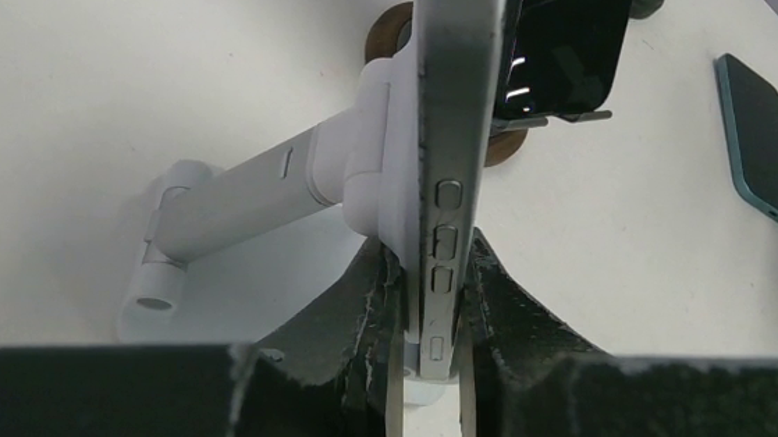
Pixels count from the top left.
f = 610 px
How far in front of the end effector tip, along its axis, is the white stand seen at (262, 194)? 0.6 centimeters.
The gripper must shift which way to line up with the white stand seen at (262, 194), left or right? Left.
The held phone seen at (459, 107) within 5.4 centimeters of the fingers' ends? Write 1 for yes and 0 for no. 0
